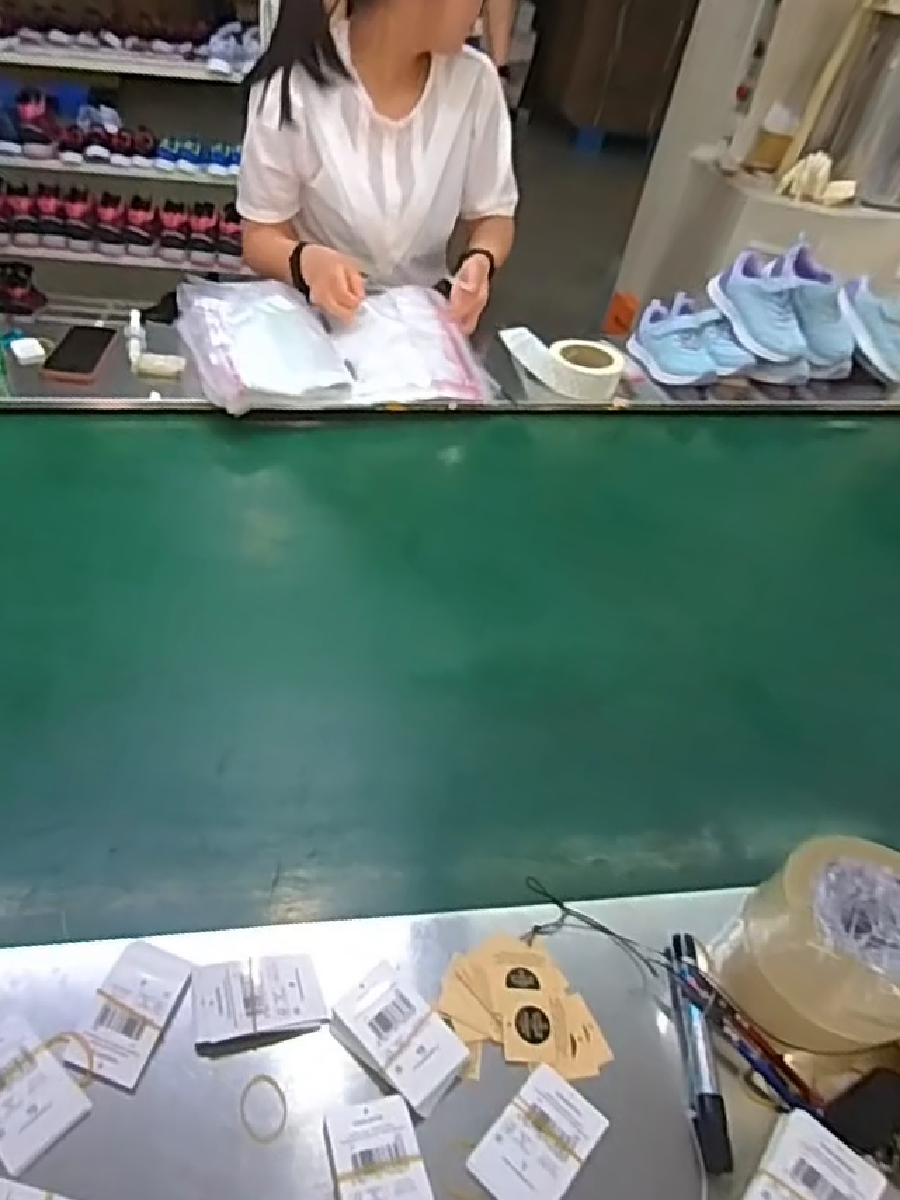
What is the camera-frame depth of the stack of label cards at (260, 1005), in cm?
51.2
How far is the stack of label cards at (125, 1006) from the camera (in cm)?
50.4
